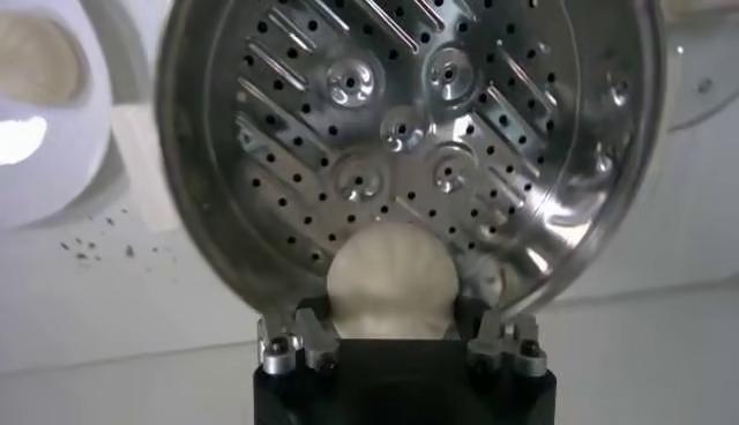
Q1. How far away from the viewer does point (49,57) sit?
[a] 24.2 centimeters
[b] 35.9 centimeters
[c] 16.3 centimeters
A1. b

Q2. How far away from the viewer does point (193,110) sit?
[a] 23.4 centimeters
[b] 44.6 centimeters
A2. a

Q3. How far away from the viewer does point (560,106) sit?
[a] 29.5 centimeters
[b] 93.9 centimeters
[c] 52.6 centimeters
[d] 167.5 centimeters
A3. a

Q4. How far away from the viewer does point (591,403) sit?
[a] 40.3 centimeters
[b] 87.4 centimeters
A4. a

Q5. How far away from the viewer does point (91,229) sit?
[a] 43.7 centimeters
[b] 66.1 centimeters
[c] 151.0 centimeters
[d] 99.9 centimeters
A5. a

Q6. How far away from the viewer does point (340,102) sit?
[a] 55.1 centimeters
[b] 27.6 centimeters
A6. b

